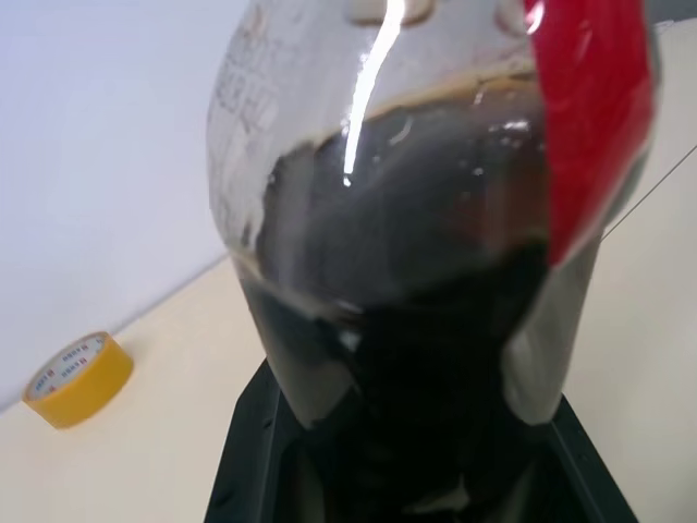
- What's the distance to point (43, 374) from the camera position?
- 485 mm
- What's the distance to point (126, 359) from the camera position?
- 476 mm
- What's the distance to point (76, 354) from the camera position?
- 478 mm
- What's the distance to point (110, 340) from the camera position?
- 474 mm
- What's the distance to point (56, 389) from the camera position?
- 433 mm
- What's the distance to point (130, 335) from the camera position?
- 548 mm
